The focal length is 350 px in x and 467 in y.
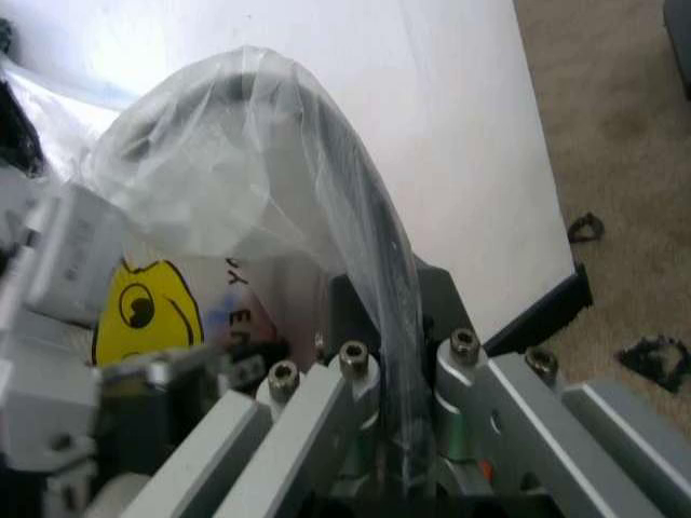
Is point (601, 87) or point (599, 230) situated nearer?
point (599, 230)

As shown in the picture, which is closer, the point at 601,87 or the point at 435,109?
the point at 435,109

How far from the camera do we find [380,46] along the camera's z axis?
1.270ft

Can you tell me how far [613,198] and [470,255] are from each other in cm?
38.2

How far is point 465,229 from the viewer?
0.463 metres

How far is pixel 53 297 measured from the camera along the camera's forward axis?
5.37 inches

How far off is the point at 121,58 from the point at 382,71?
272 mm

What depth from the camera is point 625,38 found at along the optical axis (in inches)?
41.84

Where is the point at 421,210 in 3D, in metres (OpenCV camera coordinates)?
(0.100, -0.049, 0.446)

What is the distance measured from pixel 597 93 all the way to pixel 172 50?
103.8 cm

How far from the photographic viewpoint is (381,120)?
0.408m

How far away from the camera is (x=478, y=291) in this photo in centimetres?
49.2

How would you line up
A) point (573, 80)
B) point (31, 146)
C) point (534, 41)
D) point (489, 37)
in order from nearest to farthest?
point (31, 146) < point (489, 37) < point (573, 80) < point (534, 41)

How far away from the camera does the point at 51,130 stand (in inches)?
12.79

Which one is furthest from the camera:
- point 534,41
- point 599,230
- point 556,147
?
point 534,41

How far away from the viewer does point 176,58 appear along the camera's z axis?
0.358 metres

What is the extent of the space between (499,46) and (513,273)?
225 mm

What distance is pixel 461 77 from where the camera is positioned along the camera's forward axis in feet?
1.347

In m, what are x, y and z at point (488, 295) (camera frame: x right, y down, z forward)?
(0.206, 0.034, 0.496)

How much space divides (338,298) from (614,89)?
1110mm

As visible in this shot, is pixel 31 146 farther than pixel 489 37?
No

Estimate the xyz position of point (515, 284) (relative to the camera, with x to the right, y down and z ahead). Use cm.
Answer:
(24.6, 2.3, 49.8)

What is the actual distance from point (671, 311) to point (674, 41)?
0.582 m
